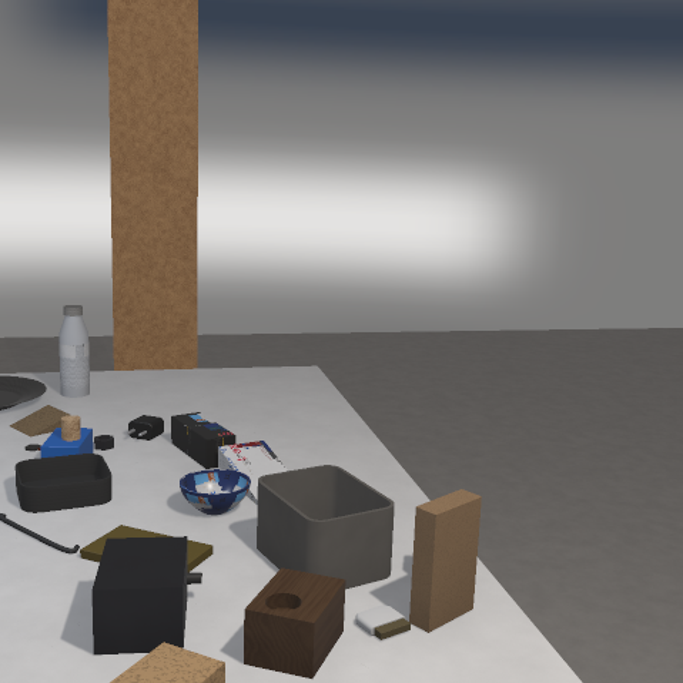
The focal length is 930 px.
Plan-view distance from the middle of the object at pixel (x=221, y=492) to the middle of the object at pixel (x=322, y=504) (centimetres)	18.0
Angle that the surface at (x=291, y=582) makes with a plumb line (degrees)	90
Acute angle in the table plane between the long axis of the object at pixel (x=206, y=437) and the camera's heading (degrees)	33
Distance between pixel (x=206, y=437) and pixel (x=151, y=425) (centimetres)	13.4
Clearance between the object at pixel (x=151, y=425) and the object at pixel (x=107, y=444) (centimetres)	2.1
